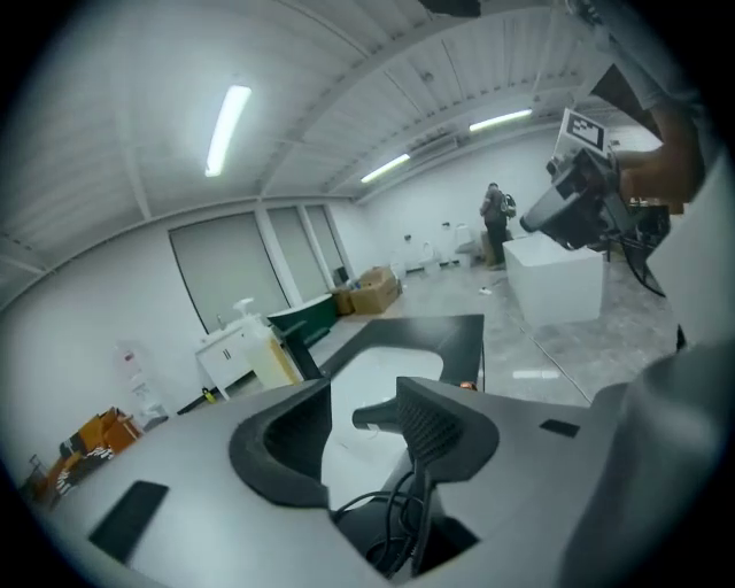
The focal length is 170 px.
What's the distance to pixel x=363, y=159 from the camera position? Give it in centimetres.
296.3 cm
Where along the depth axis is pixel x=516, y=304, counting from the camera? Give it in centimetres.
163.6 cm
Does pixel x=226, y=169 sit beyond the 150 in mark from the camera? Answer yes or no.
no
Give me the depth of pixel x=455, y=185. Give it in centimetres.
348.0 cm
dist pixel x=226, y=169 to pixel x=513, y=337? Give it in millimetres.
3896 mm
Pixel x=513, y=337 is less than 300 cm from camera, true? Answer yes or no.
yes
